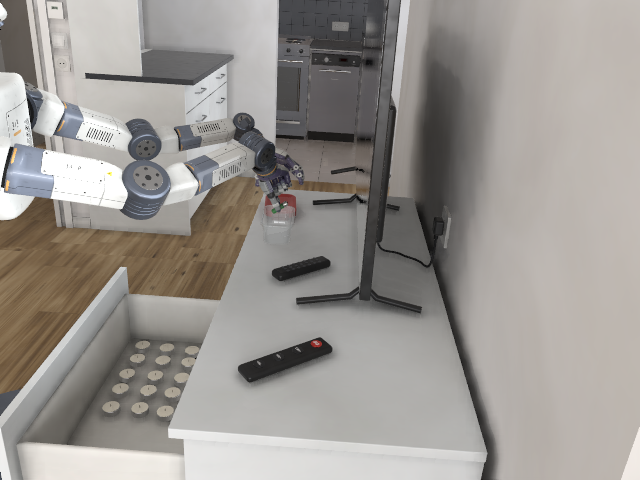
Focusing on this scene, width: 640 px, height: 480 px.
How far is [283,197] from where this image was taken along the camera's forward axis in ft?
6.196

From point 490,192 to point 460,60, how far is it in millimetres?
512

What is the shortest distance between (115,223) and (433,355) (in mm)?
2758

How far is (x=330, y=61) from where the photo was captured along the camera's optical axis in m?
5.379

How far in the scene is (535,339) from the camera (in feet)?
2.619

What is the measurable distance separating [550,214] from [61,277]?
106.98 inches

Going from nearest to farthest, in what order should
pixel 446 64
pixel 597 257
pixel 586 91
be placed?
pixel 597 257
pixel 586 91
pixel 446 64

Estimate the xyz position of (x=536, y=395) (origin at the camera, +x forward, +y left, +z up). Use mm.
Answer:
(780, -287, -206)

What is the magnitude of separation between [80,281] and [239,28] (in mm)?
2189

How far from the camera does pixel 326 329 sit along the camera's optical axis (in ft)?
4.040

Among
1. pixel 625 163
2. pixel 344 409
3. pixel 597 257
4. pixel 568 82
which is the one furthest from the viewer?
pixel 344 409

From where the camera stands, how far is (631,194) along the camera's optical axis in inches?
22.33

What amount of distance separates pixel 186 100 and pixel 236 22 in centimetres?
121.1

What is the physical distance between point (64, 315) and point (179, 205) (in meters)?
1.012

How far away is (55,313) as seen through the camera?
8.693 ft

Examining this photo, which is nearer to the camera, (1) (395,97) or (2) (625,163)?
(2) (625,163)

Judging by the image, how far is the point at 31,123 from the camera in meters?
1.404

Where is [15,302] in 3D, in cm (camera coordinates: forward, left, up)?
(271.6, 140.7, -28.9)

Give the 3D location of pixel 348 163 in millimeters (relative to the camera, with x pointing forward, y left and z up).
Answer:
(5094, -247, 663)

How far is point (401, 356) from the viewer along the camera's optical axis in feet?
3.796

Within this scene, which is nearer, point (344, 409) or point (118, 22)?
point (344, 409)

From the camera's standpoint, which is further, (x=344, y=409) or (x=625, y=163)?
(x=344, y=409)

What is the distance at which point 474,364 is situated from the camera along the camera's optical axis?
111.1cm
